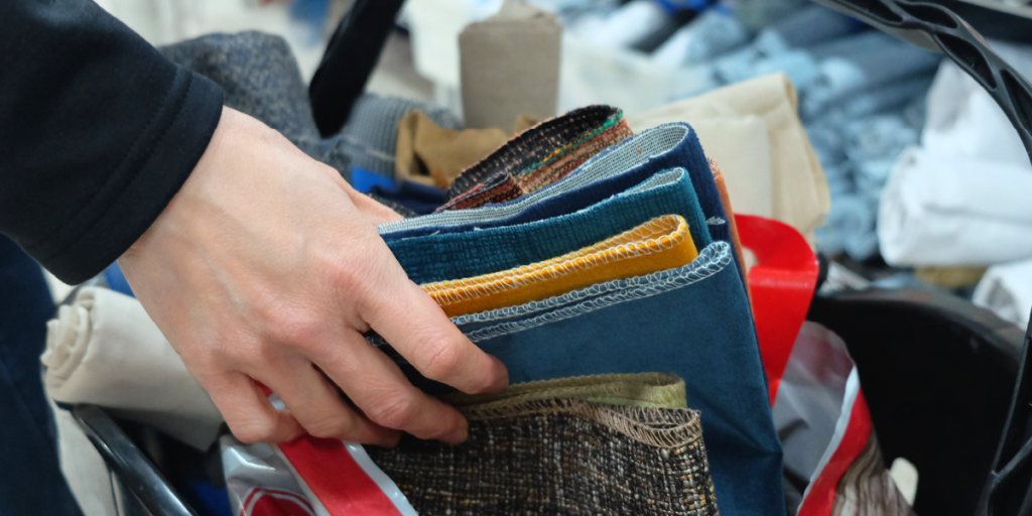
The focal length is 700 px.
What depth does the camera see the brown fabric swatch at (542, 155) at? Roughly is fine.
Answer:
Approx. 347 mm
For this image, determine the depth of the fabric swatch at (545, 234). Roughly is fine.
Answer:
Approx. 284 mm
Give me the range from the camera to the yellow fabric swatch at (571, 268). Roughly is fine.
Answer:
Approx. 271 mm
